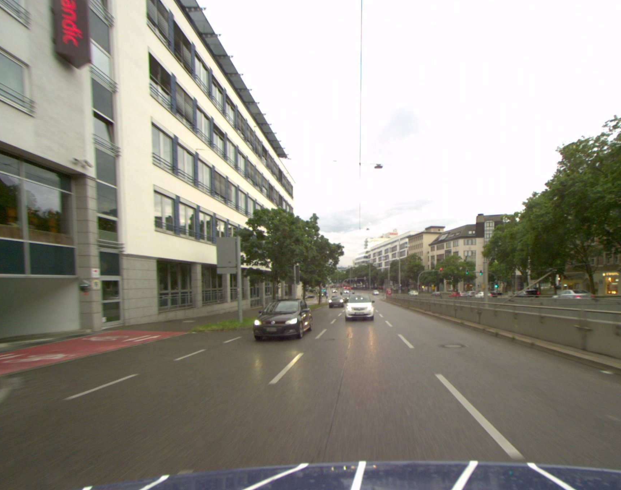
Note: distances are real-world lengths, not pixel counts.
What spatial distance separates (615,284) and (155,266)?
61917mm

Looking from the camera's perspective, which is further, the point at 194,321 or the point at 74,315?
the point at 194,321

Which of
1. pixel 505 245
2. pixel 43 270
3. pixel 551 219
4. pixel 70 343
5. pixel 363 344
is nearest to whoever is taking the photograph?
pixel 363 344

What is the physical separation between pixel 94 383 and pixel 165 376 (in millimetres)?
1241

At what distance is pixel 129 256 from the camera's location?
56.2ft

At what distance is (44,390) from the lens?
6.60m

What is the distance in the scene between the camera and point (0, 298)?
15474 mm

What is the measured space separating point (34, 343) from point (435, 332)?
48.8 feet

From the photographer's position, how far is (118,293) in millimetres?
16275

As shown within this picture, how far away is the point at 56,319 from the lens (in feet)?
49.4

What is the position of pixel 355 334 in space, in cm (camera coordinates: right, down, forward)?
(189, 360, 1280)

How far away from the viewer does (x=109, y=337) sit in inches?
541

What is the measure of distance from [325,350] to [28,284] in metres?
13.1

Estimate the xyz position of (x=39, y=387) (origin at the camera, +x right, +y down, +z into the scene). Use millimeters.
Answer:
(-5077, 2772, 6880)

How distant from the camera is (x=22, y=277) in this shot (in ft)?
42.0

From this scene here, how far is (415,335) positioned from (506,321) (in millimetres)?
3357

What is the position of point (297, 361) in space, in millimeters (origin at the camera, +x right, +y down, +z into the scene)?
(-275, 2947, 8176)

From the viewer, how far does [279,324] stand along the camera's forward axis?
36.9 feet

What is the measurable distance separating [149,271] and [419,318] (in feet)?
49.9

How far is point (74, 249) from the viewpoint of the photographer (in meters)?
15.0

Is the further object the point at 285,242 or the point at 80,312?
the point at 285,242

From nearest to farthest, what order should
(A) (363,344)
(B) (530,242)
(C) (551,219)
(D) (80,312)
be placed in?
(A) (363,344), (D) (80,312), (C) (551,219), (B) (530,242)

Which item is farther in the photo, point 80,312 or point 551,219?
point 551,219
